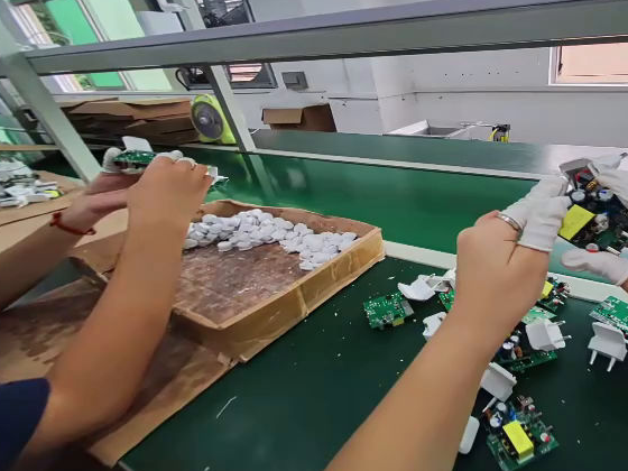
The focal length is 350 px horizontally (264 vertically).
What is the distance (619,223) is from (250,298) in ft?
1.666

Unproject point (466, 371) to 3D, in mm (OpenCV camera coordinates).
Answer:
(79, 96, 192)

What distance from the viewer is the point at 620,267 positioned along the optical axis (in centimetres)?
14.3

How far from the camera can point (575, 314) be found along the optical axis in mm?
358

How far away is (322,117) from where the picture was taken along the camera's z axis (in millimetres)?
2915

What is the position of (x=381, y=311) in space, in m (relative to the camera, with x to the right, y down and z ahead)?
(0.081, 0.122, 0.459)

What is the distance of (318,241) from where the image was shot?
641 mm

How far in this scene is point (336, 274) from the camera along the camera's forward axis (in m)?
0.519

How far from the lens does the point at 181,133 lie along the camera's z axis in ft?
6.163

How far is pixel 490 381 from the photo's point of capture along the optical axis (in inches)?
12.80

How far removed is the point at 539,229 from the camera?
0.159 m

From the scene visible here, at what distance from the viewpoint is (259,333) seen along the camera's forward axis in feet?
1.567

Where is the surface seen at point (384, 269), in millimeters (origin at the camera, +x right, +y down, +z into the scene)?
(104, 72, 567)
